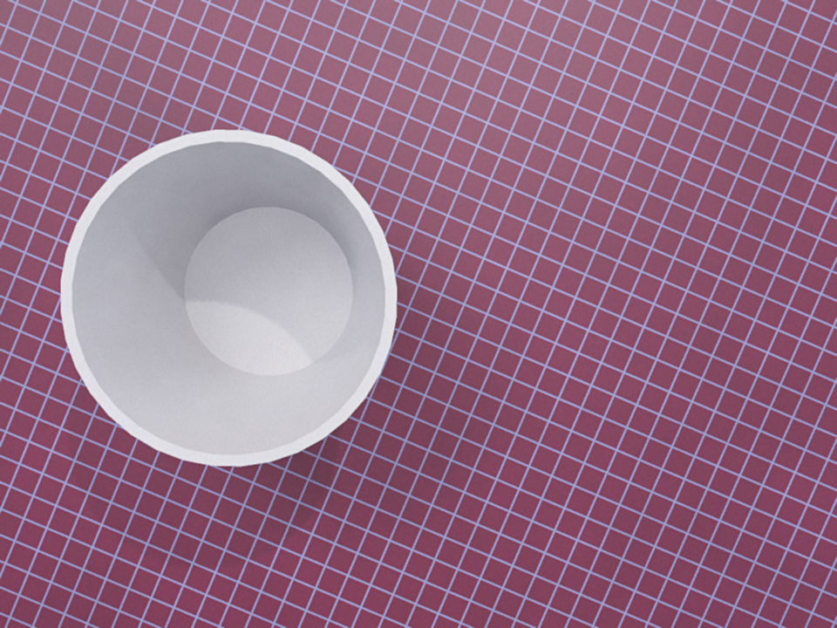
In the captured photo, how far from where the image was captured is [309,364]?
354 millimetres

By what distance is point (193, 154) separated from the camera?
0.285m

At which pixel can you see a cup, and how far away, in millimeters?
(228,297), 353 millimeters

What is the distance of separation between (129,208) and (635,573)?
0.683ft

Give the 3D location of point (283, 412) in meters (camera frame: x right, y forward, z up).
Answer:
(-0.040, 0.311, -0.029)

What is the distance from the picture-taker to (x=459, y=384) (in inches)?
14.12

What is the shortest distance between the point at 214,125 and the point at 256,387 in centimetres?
9.1

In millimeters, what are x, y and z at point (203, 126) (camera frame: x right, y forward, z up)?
(-73, 354, 64)

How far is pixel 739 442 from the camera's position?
1.180ft

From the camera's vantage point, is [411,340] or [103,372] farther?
[411,340]

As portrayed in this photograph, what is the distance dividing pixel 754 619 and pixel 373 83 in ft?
0.744

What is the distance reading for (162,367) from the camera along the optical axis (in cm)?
31.8

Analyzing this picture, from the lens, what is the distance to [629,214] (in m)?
0.356

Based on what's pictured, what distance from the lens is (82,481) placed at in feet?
1.182

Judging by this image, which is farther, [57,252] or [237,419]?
[57,252]

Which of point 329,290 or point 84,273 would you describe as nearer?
point 84,273

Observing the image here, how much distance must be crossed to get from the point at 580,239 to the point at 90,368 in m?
0.167

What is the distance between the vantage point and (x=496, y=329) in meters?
0.358
